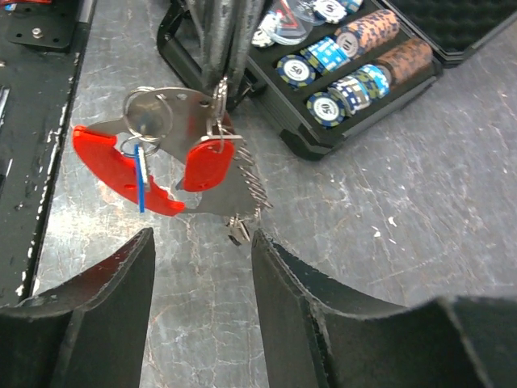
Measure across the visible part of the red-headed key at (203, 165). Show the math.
True size: about 2.1 cm
Edge pixels: (185, 162), (228, 169)
Size in the image = sqrt((228 - 185)^2 + (169 - 162)^2) = 44 px
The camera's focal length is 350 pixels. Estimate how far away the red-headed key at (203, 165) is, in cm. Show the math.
Distance from the camera = focal length * true size / size in the image = 350 * 2.1 / 44 = 16.7 cm
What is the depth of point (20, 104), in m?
0.363
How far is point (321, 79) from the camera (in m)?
0.360
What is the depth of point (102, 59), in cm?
40.2
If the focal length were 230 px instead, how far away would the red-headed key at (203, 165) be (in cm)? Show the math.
Distance from the camera = focal length * true size / size in the image = 230 * 2.1 / 44 = 11.0 cm
